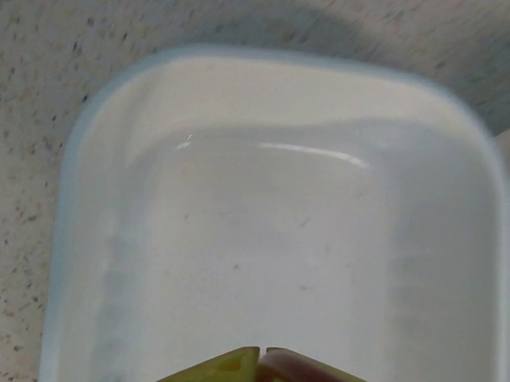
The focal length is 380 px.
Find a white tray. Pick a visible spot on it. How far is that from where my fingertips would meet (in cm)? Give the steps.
Where the fingertips would meet: at (262, 369), depth ≈ 9.3 cm
White tray: at (308, 204), depth ≈ 19.5 cm
Ahead = object depth - fingertip depth = 19.5 - 9.3 = 10.2 cm
Right of the fingertips ≈ 2.5 cm
Down from the fingertips ≈ -4.8 cm
Total distance = √(ahead² + right² + down²) = √(10.2² + 2.5² + (-4.8)²) = 11.5 cm
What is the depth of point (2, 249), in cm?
17.5
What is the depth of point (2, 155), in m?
0.177
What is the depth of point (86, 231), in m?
0.131
